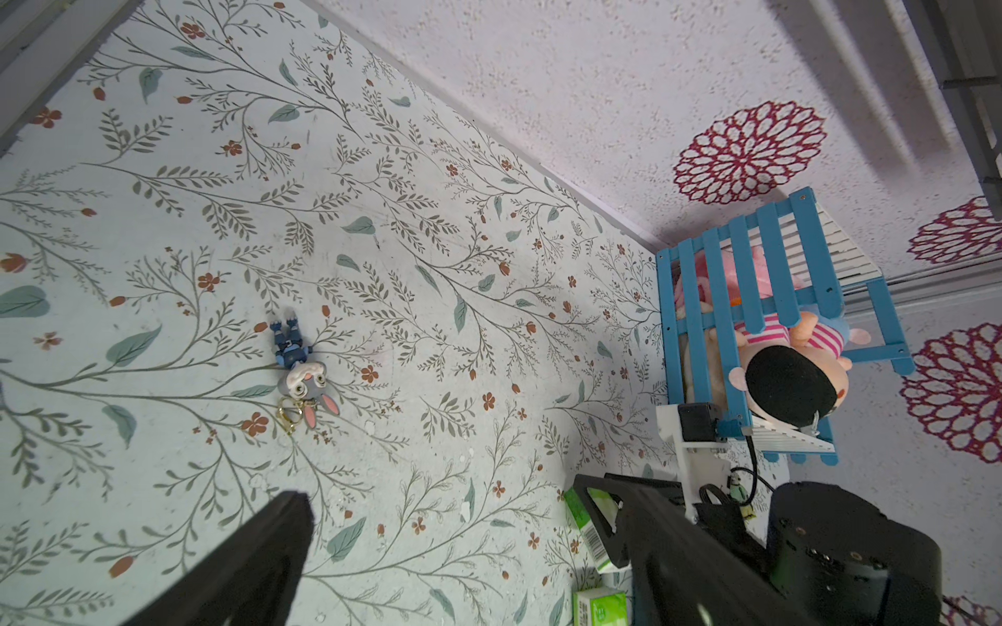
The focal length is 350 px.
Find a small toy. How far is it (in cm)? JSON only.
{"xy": [304, 383], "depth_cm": 25.8}
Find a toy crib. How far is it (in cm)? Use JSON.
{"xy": [809, 249], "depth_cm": 44.3}
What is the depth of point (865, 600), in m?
0.193
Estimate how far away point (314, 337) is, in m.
0.296
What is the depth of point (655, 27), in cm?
38.3
